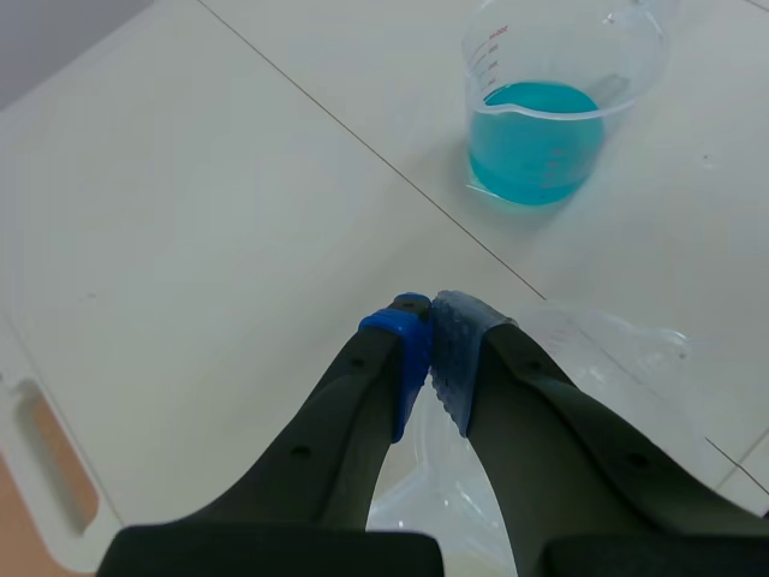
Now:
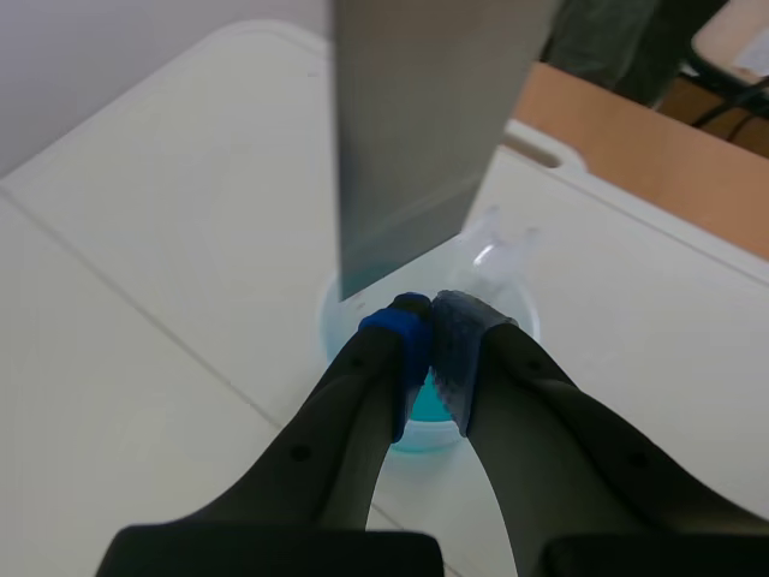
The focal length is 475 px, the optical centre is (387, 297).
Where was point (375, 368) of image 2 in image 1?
on the gripper
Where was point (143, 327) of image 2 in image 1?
[293, 98]
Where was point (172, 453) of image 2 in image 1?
[311, 194]
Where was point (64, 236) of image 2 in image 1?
[230, 23]
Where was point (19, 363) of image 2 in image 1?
[195, 119]
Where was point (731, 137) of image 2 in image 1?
out of view
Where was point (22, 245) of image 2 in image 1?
[197, 30]
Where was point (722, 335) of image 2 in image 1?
out of view
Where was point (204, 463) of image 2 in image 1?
[337, 203]
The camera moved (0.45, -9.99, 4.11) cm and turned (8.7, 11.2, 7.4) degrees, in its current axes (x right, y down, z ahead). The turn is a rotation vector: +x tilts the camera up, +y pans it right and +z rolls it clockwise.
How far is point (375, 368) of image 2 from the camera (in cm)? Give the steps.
In image 1: it moves with the camera, so can't triangulate
Depth ≈ 9.3 cm
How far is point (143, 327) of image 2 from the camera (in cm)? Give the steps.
In image 1: (293, 98)
Lens distortion: small
With the camera's turn undone = (293, 98) rotated by (-8.7, -11.2, -7.4) degrees = (178, 188)
Shift in y = 188 - 327 = -139 px
Pixels from centre = 188 - 297 = -109 px
Depth = (focal length × move down - pixels from centre × move ahead) / shift = (475 × (-9.99) - (-109) × 4.11) / (-139) = (-4745.25 - (-447.99)) / (-139) = -4297.26 / (-139) = 30.9 cm
